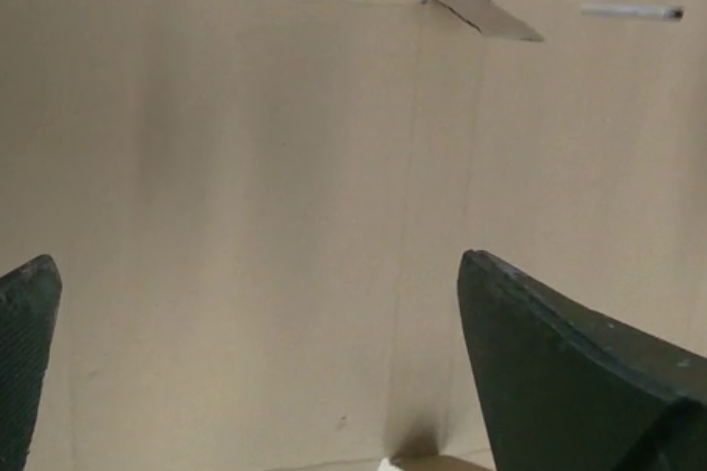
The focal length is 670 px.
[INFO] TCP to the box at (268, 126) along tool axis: 96 millimeters.
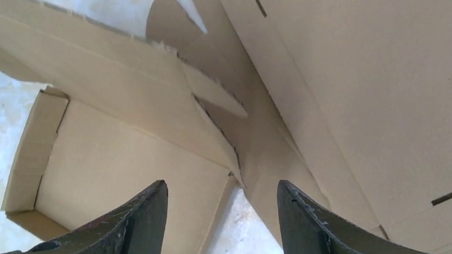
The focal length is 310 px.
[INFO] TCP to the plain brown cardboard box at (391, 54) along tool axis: 128 millimeters.
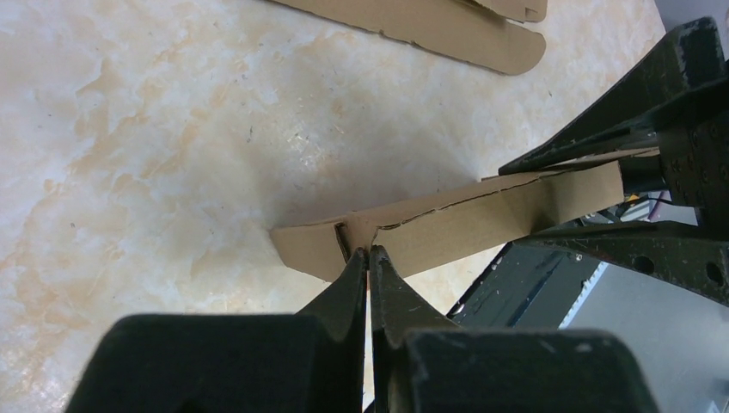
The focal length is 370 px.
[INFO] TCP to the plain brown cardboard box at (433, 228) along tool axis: 21 millimeters.
